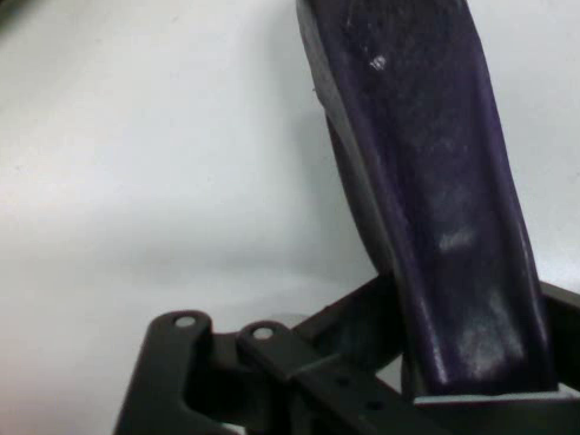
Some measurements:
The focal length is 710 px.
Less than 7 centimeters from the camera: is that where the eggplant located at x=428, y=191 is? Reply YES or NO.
NO

